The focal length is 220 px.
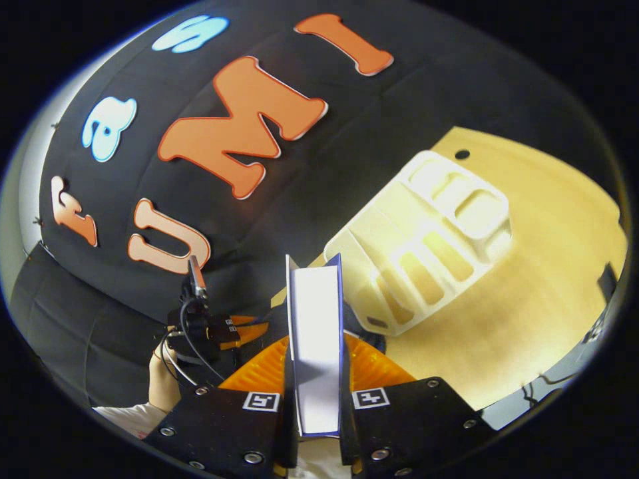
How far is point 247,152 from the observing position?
16.18 inches

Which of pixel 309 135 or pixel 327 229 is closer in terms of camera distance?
pixel 309 135

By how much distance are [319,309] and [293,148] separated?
1.408 feet

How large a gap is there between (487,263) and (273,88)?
58.5 centimetres

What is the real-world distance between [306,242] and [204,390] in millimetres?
583

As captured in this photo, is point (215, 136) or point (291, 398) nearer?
point (291, 398)

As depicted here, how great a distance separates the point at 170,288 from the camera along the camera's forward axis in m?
0.504

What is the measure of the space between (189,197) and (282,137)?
10.64 inches

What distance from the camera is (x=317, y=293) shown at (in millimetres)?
123

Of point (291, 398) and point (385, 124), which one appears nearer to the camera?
point (291, 398)

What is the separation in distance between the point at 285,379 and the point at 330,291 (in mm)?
63

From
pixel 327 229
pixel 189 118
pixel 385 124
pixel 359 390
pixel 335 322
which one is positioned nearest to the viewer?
pixel 359 390

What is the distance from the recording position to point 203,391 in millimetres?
56

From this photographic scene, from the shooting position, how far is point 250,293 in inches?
25.23

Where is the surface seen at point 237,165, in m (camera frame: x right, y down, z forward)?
(-0.180, -0.189, 0.421)

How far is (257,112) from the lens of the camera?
35.6 cm

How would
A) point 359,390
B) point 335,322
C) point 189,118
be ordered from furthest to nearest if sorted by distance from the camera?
1. point 189,118
2. point 335,322
3. point 359,390

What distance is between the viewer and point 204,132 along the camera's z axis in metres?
0.347

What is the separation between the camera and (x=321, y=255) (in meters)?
0.692

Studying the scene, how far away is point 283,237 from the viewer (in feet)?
1.961

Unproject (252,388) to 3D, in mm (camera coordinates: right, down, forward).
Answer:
(-29, 75, 69)

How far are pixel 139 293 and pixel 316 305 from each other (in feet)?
2.140

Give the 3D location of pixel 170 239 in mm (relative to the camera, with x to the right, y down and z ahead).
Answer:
(-399, -4, 470)
